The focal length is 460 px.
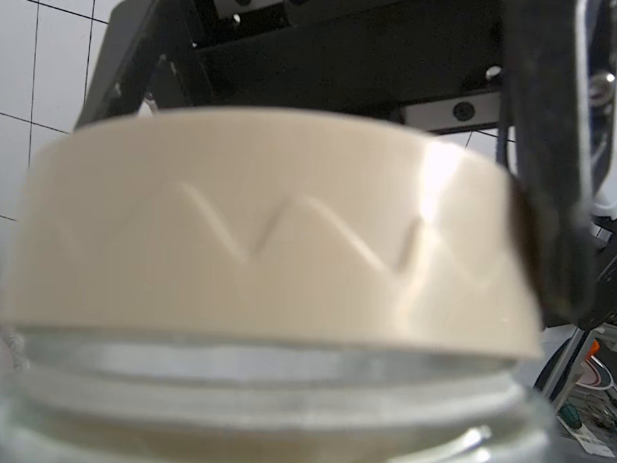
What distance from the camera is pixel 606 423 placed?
876 mm

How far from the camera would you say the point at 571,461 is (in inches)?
30.39

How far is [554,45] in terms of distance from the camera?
6.8 cm

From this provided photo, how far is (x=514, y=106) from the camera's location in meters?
0.069

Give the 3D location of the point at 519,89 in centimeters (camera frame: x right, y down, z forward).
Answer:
(2.9, -1.9, 6.8)

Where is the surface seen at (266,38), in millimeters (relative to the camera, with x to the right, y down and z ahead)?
(-12, -50, 123)

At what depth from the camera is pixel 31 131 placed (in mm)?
656

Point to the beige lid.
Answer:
(266, 235)

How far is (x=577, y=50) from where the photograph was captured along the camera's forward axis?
2.67 inches

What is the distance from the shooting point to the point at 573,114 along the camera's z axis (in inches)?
2.53

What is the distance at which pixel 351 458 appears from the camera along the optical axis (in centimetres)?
4.7
